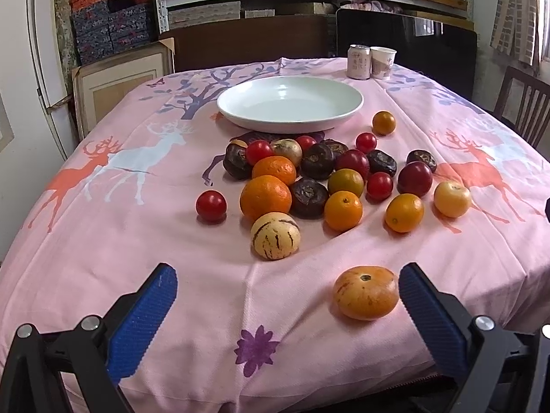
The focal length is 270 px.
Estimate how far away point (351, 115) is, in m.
0.39
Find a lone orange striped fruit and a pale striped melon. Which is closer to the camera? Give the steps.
Lone orange striped fruit: at (364, 292), depth ≈ 15.1 cm
Pale striped melon: at (275, 235), depth ≈ 21.0 cm
Compare the depths: 15.1 < 21.0
Answer: lone orange striped fruit
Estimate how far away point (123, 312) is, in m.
0.07
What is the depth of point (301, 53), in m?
1.32
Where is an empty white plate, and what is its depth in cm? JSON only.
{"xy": [291, 104], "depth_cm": 49.1}
